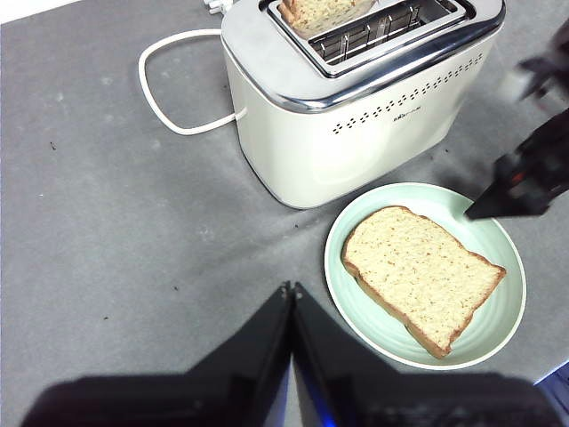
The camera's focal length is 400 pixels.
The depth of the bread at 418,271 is 407 millimeters.
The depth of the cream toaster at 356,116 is 340 millimeters.
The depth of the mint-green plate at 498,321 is 394 millimeters.
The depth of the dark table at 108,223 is 469 millimeters.
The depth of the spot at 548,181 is 340 millimeters.
